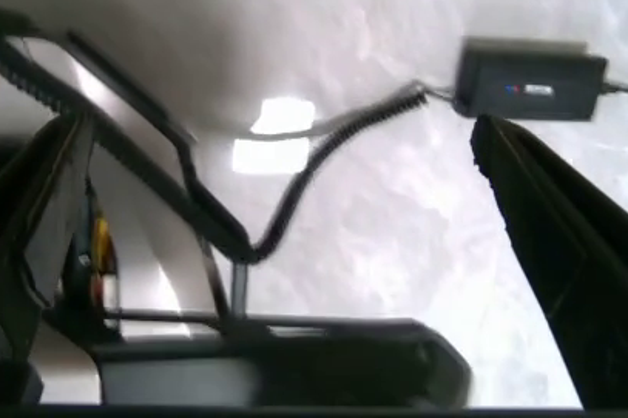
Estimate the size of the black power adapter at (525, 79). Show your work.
True size ≈ 21.2 cm
Endpoints: (457, 76), (602, 84)
Size in the image = sqrt((602 - 457)^2 + (84 - 76)^2) = 145 px
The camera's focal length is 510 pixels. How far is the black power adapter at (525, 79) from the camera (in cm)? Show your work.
Depth = focal length * true size / size in the image = 510 * 21.2 / 145 = 74.6 cm
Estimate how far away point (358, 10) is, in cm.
69.2
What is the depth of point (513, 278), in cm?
88.1
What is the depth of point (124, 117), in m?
0.46
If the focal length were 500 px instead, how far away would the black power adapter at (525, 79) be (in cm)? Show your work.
Depth = focal length * true size / size in the image = 500 * 21.2 / 145 = 73.1 cm
